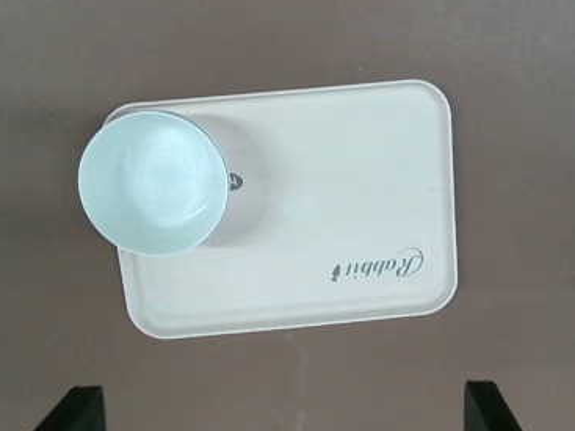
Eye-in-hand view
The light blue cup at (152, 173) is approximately 118 millimeters in width.
